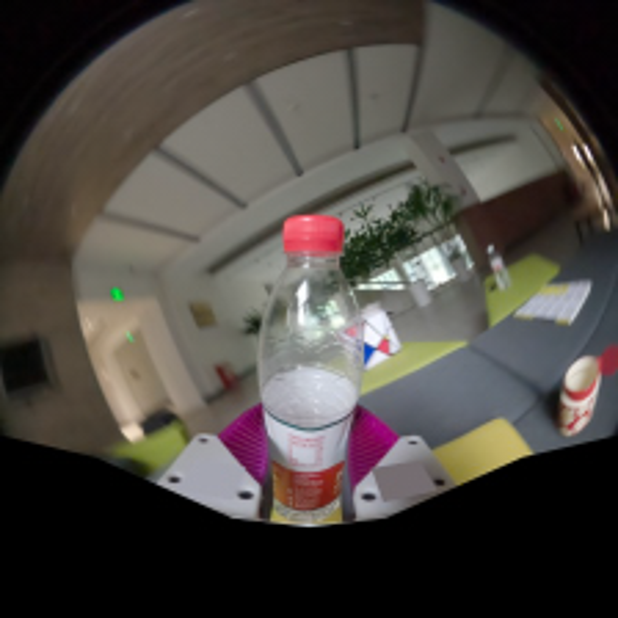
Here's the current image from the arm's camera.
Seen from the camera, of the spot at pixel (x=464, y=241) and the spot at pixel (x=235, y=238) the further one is the spot at pixel (x=235, y=238).
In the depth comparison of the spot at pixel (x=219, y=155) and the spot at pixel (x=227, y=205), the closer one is the spot at pixel (x=219, y=155).
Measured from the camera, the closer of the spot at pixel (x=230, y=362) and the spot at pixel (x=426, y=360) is the spot at pixel (x=426, y=360).
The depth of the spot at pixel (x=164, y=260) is 4.35 m.
